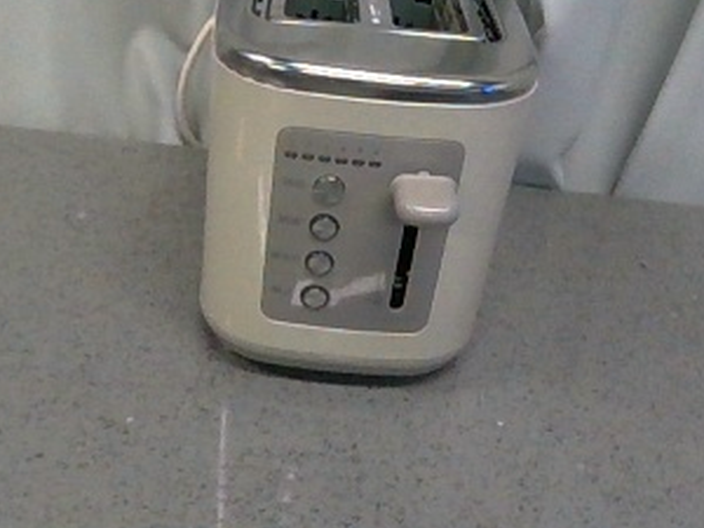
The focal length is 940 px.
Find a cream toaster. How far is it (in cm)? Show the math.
Pixel: (371, 78)
Edges: (202, 128), (512, 164)
Apparent size = √((512 - 202)² + (164 - 128)²) = 312 px
Real size ≈ 14.4 cm
Distance = focal length · real size / apparent size = 940 · 14.4 / 312 = 43.4 cm
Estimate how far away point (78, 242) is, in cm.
59.2
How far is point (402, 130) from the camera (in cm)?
40.6
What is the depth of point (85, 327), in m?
0.52
